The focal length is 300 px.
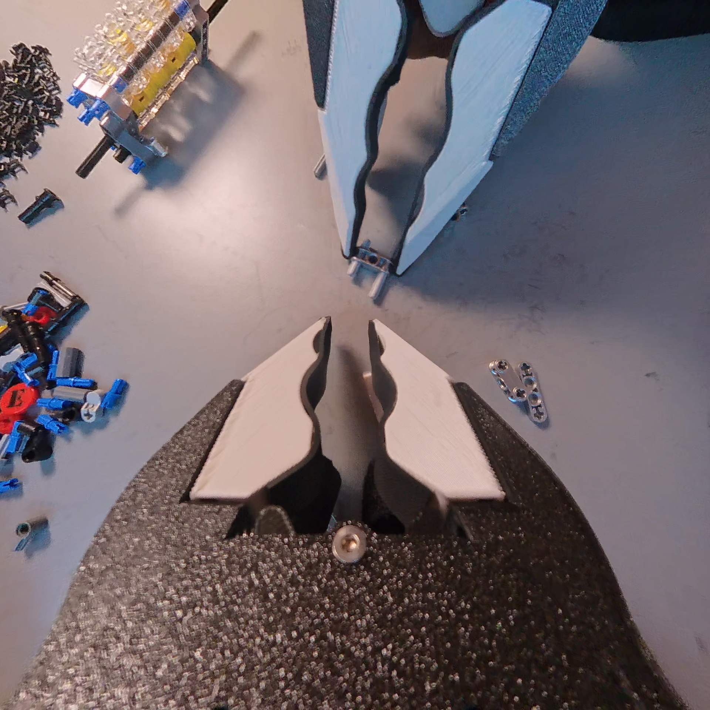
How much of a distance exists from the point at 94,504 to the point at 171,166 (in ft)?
0.643

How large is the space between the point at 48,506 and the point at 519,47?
278 mm

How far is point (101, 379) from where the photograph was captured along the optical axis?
0.530ft

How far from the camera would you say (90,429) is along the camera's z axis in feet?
0.515

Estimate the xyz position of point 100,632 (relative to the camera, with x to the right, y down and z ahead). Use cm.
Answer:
(-3.8, 4.1, 4.4)

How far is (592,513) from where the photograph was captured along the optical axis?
0.145m

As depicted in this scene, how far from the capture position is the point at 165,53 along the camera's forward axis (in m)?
0.164

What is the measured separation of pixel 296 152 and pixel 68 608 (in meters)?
0.255

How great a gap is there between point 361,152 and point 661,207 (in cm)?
18.1

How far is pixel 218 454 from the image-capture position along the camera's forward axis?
7.2 centimetres

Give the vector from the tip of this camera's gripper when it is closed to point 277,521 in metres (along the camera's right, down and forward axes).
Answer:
(-0.015, 0.047, -0.095)

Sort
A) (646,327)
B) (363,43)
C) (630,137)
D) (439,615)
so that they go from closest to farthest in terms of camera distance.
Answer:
(439,615), (363,43), (646,327), (630,137)

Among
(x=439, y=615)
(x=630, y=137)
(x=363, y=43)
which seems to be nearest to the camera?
(x=439, y=615)

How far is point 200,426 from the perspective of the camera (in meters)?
0.079

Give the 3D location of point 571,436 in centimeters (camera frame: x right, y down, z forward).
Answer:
(11.0, 4.2, 15.2)

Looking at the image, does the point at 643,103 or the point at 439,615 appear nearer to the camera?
the point at 439,615

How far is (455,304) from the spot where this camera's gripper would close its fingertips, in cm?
5.9

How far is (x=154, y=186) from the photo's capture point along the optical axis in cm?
18.2

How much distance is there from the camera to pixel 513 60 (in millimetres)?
99

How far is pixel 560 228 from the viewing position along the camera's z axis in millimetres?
172

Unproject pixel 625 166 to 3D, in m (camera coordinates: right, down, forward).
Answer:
(0.161, -0.112, 0.178)

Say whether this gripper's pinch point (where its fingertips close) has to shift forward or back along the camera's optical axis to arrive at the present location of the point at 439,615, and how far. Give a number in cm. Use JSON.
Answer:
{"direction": "back", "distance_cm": 10.9}

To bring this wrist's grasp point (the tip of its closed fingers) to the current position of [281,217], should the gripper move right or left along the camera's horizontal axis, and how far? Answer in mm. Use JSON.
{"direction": "left", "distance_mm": 44}

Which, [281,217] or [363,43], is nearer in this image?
[363,43]

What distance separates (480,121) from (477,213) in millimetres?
70

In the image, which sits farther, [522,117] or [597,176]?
[597,176]

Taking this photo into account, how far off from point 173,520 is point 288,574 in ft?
0.090
